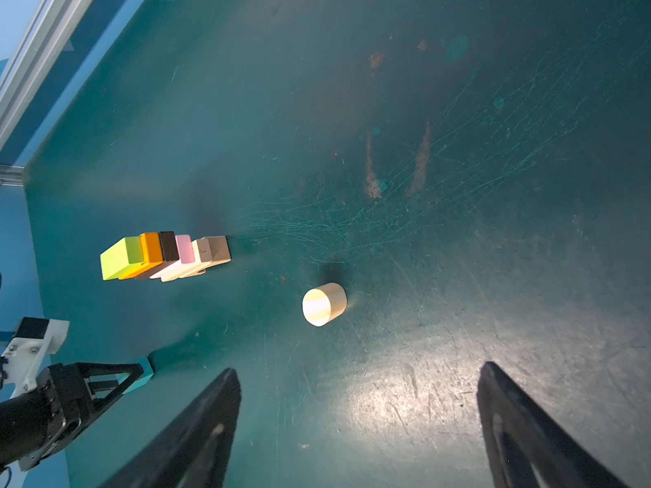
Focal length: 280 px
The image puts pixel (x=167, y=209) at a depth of 40.8cm.
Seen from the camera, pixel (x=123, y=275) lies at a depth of 29.3cm.
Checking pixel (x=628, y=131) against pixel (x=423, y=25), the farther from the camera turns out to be pixel (x=423, y=25).
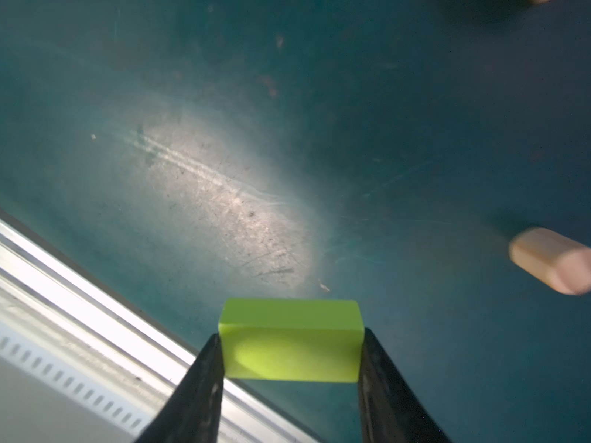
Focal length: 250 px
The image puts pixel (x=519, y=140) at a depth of 16.4cm.
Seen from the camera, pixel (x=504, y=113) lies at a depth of 15.7cm.
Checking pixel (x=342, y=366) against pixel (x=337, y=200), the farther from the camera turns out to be pixel (x=337, y=200).
